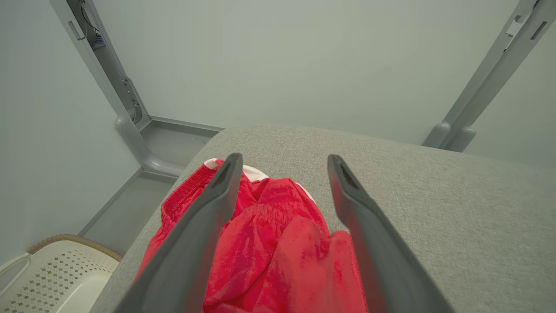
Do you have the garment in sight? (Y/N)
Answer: Y
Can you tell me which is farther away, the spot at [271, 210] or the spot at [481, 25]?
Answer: spot at [481, 25]
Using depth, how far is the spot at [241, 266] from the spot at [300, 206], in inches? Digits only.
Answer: 2.8
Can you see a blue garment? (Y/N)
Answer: N
